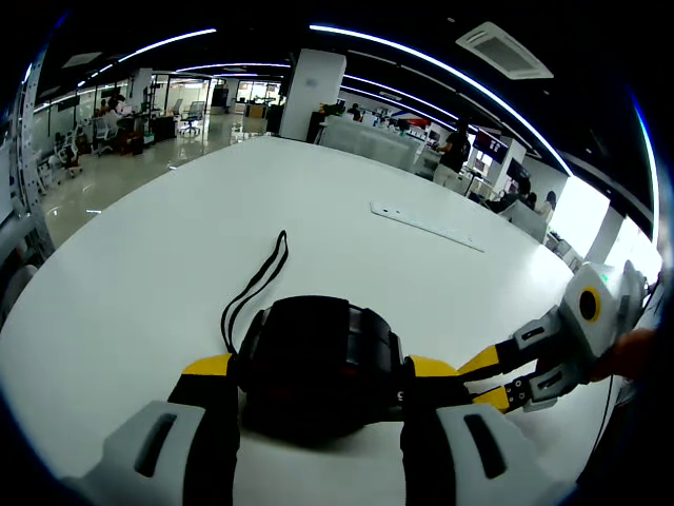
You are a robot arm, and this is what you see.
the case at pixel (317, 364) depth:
7.4 centimeters
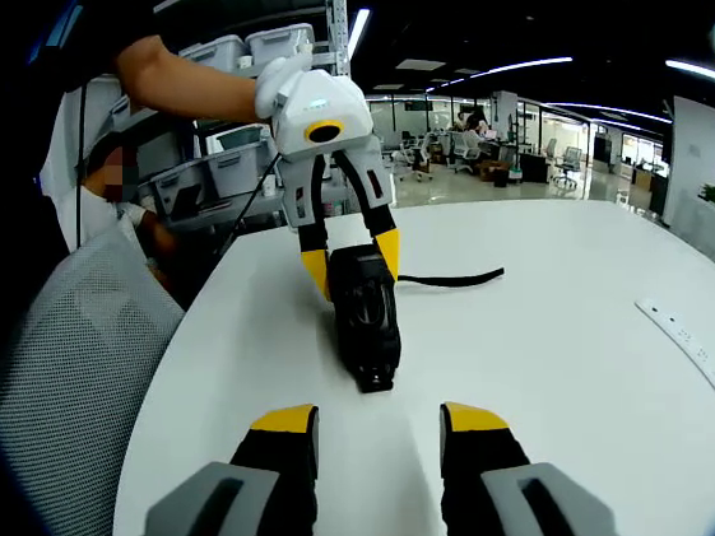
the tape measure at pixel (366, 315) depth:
18.3 centimeters
